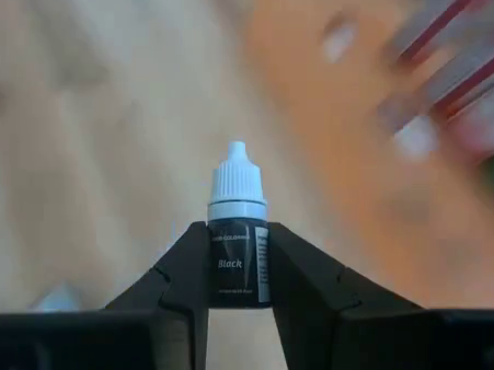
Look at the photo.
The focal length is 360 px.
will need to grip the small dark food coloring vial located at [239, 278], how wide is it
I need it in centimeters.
1.6 centimeters.
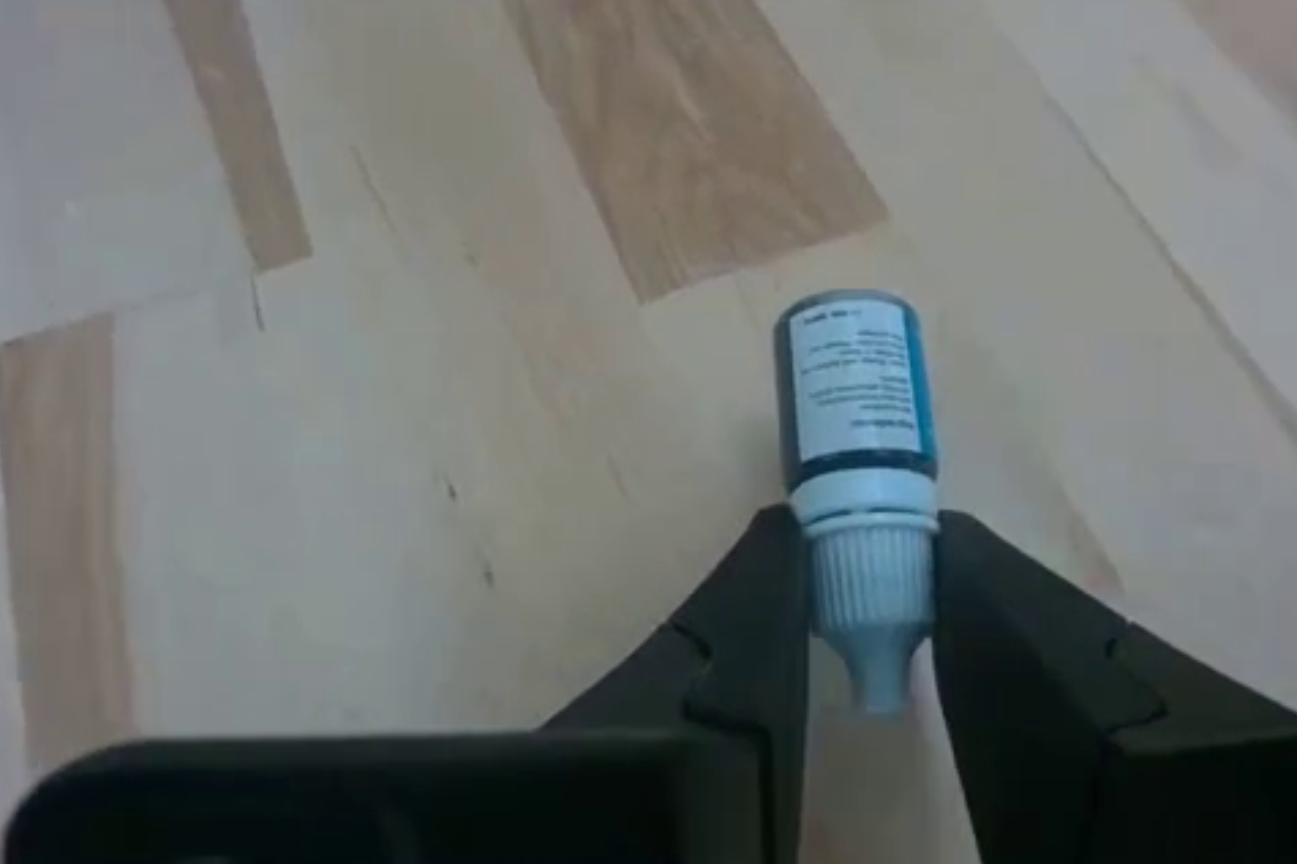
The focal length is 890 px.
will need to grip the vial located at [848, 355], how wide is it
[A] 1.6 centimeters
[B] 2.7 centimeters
A
